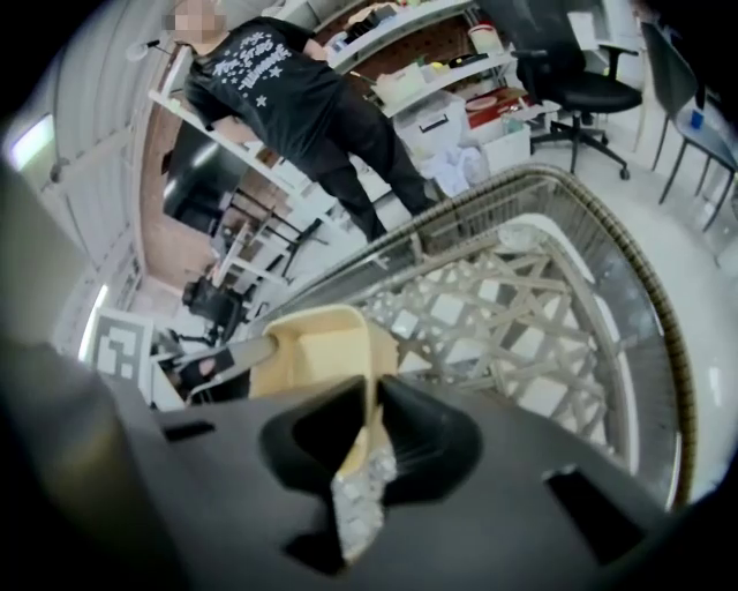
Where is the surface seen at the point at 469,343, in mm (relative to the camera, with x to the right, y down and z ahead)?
(67, 37, 109)

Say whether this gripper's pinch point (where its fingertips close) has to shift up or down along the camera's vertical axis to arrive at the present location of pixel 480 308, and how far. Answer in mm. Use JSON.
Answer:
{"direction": "up", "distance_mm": 40}

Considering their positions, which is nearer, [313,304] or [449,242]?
[449,242]

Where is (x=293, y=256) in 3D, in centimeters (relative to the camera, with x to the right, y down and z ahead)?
(-97.3, -40.2, 196.0)

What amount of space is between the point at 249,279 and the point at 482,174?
359.2 cm

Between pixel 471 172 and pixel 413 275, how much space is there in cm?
95.7

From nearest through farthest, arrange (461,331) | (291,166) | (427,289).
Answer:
(461,331), (427,289), (291,166)

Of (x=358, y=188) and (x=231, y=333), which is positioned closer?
(x=358, y=188)

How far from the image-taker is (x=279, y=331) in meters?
0.17

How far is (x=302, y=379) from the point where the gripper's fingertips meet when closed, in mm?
94

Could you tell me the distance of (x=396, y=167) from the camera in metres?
0.65

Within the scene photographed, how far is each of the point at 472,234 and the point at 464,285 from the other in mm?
51

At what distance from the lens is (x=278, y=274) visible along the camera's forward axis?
2290 millimetres

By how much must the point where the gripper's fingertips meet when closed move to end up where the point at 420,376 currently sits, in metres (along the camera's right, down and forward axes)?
(0.042, 0.013, 0.016)

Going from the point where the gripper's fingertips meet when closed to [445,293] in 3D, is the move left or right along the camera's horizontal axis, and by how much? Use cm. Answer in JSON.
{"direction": "right", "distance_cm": 6.4}

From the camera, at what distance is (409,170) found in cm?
67.0

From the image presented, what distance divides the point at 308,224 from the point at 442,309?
2.27 meters

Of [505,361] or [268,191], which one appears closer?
[505,361]

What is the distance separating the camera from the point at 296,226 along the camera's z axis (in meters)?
2.05

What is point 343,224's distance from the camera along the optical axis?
1.54 m

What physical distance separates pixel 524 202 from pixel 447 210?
69 mm

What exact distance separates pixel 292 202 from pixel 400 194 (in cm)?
157.6

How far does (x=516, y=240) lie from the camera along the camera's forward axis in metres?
0.11

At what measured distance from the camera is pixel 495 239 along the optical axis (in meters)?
0.12

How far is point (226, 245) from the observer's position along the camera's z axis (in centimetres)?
173.7

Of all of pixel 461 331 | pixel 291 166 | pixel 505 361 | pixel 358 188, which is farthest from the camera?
pixel 291 166

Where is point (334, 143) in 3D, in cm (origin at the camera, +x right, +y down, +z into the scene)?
(-14.8, -54.9, 52.9)
